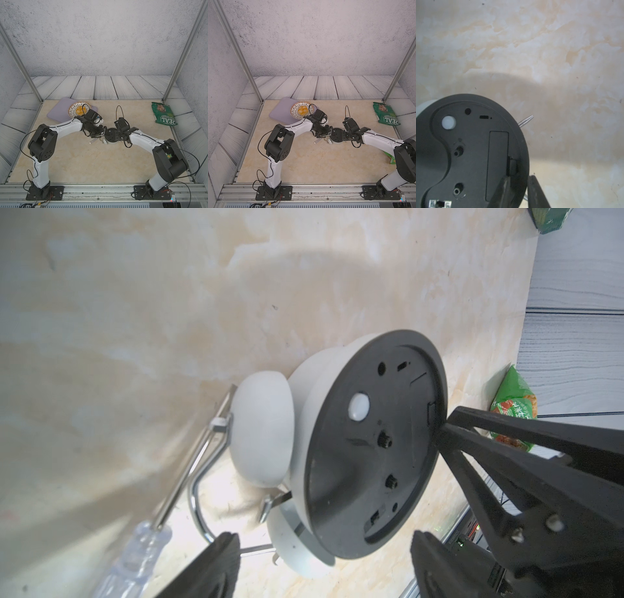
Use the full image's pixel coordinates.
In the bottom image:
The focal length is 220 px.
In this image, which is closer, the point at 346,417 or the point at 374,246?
the point at 346,417

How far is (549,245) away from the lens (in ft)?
1.13

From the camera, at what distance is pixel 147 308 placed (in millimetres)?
83

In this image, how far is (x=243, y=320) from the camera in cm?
10.4

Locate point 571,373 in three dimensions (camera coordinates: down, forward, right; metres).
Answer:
(-0.071, 0.409, 0.476)

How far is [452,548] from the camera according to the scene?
1.197 ft

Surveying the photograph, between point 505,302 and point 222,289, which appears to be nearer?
point 222,289

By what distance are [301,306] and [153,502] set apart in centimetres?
11.6

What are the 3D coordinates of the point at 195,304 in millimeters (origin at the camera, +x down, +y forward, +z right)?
(-42, 92, -51)

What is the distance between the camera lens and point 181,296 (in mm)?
88

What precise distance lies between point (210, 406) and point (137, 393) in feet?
0.09

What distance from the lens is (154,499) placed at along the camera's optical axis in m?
0.10

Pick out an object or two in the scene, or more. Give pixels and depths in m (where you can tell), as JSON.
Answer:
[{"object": "clock", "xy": [371, 444], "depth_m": 0.104}, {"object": "clear-handled screwdriver", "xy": [142, 556]}]

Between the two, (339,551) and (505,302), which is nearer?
(339,551)

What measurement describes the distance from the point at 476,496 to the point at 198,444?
148 millimetres

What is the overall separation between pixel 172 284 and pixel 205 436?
61mm

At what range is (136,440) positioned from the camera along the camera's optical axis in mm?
90

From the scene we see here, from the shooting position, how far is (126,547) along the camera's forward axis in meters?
0.10
